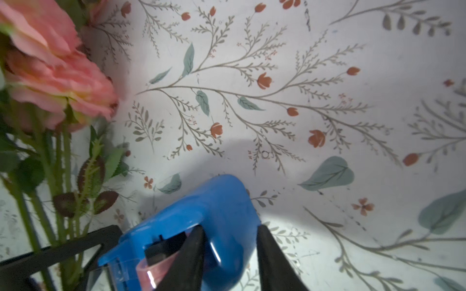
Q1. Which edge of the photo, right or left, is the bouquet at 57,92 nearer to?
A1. Left.

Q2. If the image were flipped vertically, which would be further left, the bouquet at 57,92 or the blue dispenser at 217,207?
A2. The bouquet.

